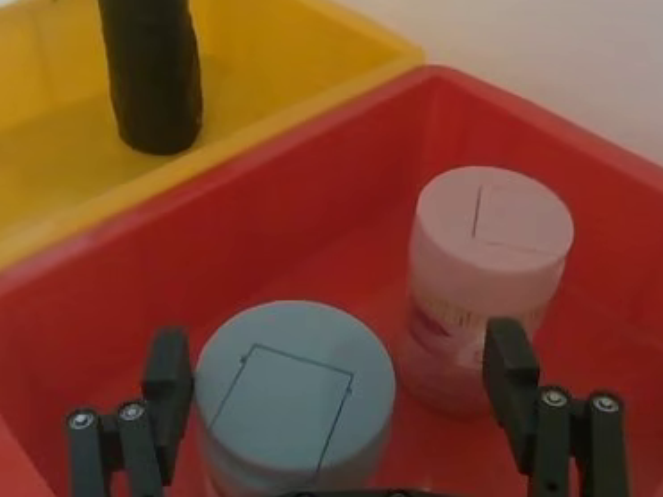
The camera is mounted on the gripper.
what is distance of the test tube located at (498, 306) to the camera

can't see any test tube

Which is nearest the camera out of the point at (410, 151) and the point at (213, 467)?

the point at (213, 467)

Compute the depth of the blue-grey jar located at (293, 392) in camera coordinates.

6.8 in

From this vantage point, how far off is the point at (329, 272)?

12.4 in

